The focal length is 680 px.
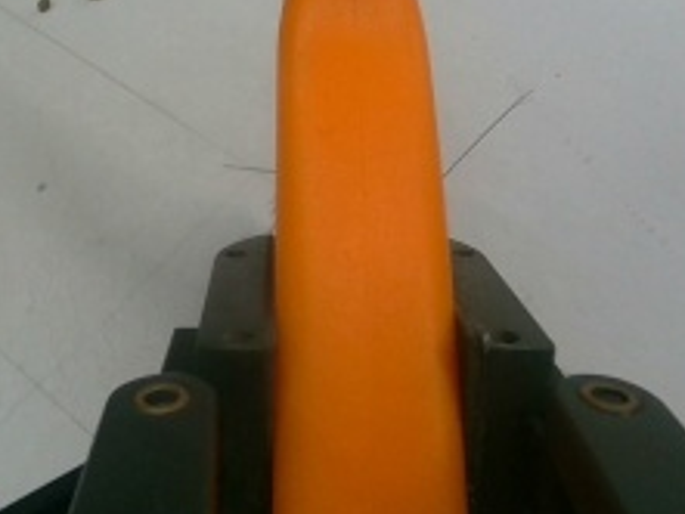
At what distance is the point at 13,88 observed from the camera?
22.9 cm

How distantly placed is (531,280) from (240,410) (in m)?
0.142

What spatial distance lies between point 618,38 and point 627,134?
4.6 centimetres

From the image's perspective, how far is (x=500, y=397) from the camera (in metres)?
0.079

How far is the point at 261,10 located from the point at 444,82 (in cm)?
7.5

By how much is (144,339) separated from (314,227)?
11.3 cm

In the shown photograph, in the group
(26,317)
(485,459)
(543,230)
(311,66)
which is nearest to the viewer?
(485,459)

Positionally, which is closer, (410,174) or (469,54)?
(410,174)

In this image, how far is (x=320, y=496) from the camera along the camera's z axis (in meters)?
0.077

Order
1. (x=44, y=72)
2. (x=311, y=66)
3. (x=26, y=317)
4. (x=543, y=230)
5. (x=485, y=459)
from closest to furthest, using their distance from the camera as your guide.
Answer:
(x=485, y=459) < (x=311, y=66) < (x=26, y=317) < (x=543, y=230) < (x=44, y=72)

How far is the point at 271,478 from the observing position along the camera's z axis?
8.0 centimetres

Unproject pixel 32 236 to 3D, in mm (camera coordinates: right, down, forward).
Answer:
(-96, -6, 200)

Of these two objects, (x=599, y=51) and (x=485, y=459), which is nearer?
(x=485, y=459)

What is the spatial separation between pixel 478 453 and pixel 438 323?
0.64 inches

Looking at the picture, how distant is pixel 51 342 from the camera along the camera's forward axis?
18.5cm

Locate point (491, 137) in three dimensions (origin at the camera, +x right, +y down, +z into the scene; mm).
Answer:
(49, -40, 228)

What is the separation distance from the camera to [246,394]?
0.077m

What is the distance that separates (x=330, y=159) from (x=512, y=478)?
1.86 inches

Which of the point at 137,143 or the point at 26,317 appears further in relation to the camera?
the point at 137,143

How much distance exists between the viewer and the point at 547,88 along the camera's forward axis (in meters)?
0.241

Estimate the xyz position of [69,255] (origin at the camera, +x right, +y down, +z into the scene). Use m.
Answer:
(-0.083, 0.000, 0.198)

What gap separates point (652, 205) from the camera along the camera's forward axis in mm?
218

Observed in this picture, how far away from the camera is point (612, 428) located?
0.223 ft
